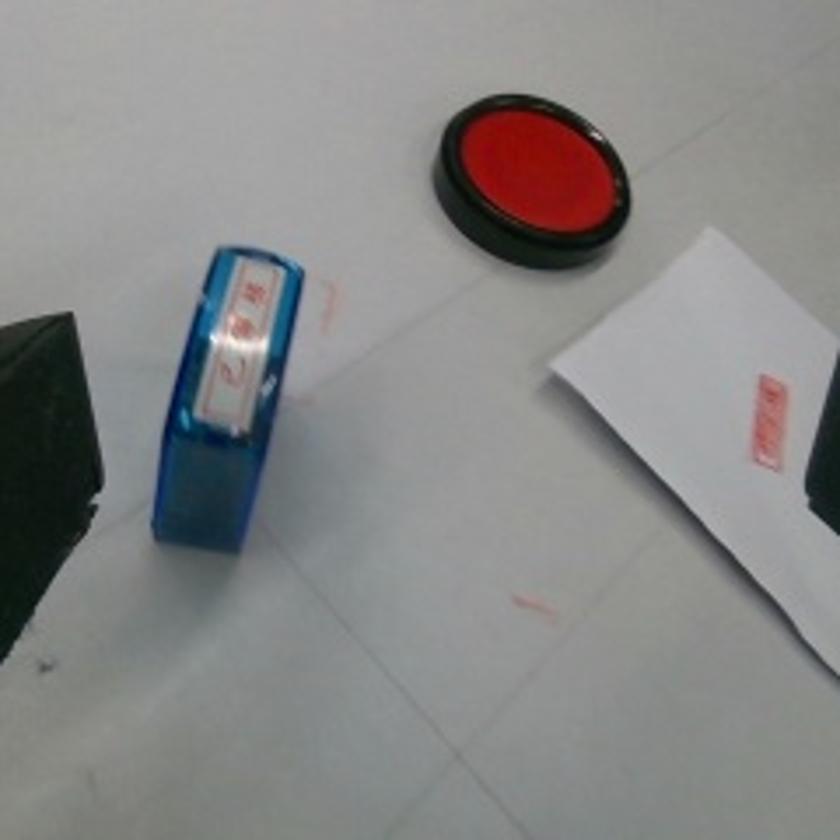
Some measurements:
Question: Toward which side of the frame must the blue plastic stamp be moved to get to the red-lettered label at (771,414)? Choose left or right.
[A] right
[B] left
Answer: A

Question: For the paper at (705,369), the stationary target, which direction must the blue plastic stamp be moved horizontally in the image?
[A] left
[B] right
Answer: B

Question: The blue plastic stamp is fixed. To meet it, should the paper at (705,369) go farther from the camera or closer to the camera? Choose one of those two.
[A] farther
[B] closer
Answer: B

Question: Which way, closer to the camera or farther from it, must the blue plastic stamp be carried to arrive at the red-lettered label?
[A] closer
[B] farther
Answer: B

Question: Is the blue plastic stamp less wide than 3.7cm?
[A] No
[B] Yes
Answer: B

